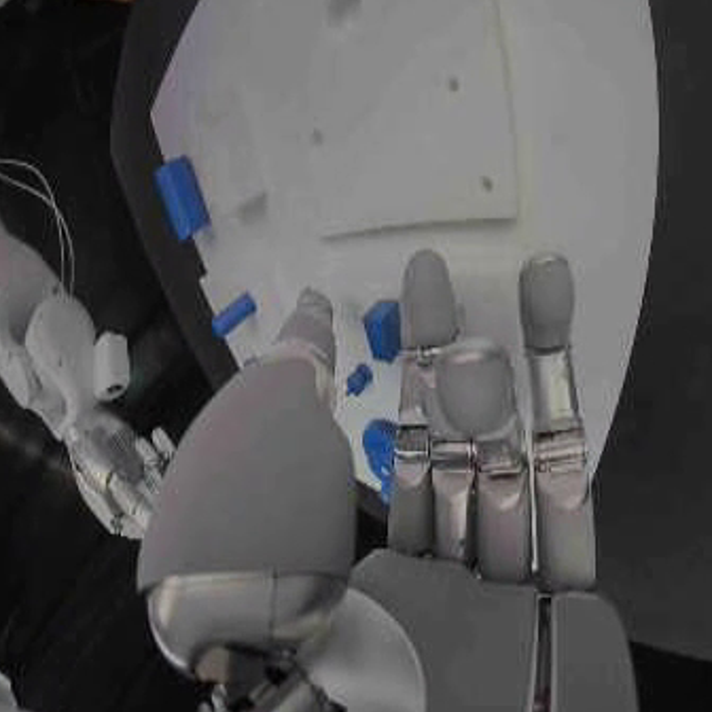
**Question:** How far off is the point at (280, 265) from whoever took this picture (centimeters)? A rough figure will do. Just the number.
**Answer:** 21

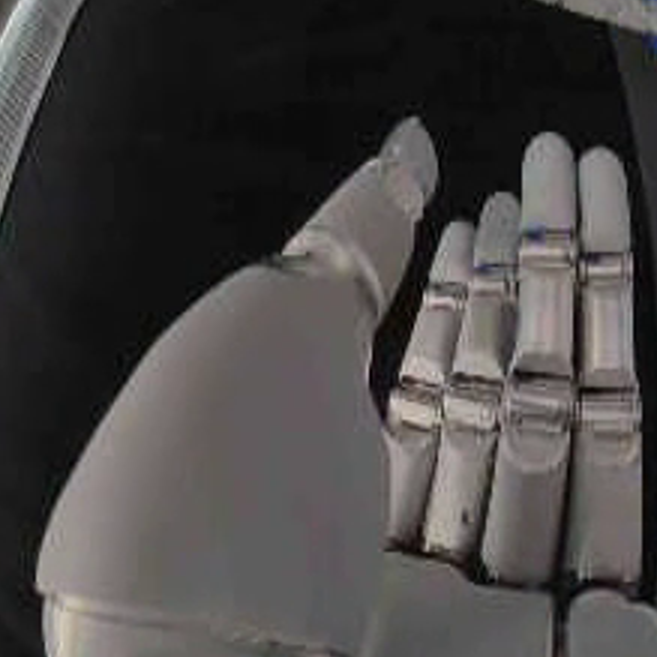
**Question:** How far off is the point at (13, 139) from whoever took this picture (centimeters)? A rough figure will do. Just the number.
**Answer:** 100

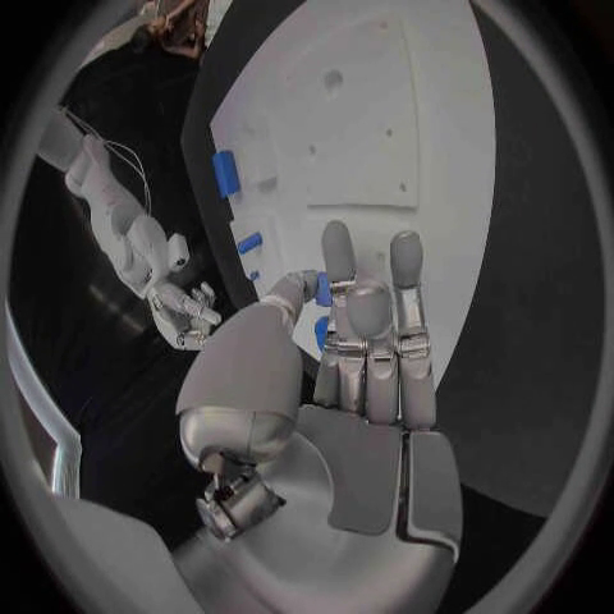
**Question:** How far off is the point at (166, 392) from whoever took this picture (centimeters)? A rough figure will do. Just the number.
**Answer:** 77

